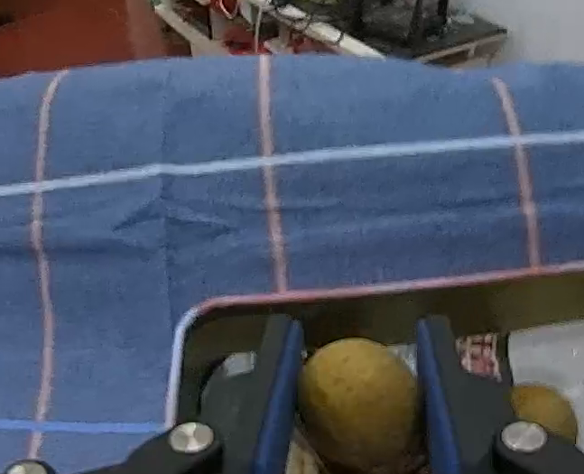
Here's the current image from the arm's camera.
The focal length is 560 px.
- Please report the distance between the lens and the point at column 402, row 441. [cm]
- 10.2 centimeters
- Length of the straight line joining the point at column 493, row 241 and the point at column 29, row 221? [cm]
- 17.0 centimeters
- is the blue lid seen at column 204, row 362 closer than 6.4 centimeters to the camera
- not in this picture
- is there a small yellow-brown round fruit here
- yes
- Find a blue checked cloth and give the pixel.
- column 103, row 228
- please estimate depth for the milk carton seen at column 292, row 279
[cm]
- not in the image
